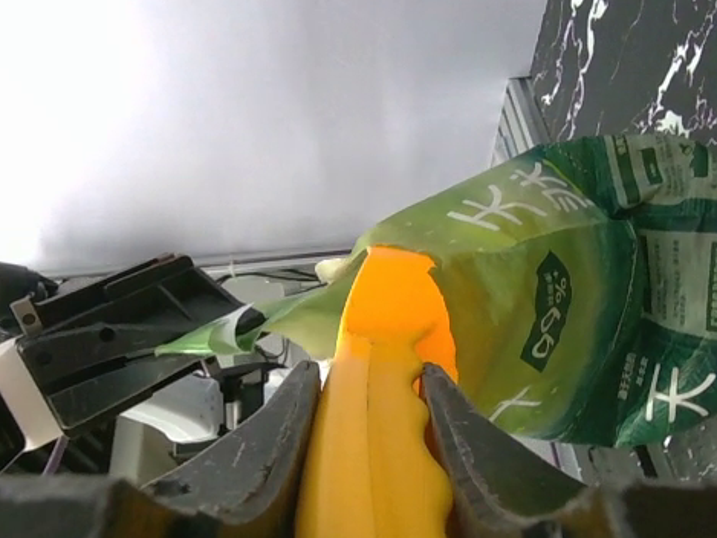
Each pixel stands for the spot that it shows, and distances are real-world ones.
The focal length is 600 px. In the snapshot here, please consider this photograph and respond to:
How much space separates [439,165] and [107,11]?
1.370 feet

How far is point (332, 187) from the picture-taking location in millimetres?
813

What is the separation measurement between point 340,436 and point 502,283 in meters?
0.122

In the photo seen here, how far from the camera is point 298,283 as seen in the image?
0.919 metres

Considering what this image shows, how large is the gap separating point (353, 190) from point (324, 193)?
0.040 meters

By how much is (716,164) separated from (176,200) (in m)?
0.686

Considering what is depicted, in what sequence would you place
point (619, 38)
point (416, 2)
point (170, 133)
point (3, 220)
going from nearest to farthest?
point (619, 38) → point (416, 2) → point (170, 133) → point (3, 220)

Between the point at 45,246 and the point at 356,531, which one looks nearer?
the point at 356,531

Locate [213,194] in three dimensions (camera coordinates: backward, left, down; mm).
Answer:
(-808, 192, -98)

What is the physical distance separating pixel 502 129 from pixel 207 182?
37.9 centimetres

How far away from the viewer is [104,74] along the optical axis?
0.645 metres

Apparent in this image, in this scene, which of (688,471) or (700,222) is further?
(700,222)

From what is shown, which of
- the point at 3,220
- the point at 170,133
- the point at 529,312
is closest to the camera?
the point at 529,312

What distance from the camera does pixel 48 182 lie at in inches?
30.20

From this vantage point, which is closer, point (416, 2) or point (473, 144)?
point (416, 2)

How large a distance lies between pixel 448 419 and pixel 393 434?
1.0 cm

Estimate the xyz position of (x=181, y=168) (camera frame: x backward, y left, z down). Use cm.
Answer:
(-76.6, 22.2, -12.5)

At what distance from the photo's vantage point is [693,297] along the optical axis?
251 mm

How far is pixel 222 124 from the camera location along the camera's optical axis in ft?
2.335

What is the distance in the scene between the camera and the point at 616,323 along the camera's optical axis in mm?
251

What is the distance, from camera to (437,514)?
81mm

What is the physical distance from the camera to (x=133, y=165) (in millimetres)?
755

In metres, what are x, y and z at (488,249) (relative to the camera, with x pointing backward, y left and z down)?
(-0.208, -0.045, -0.007)
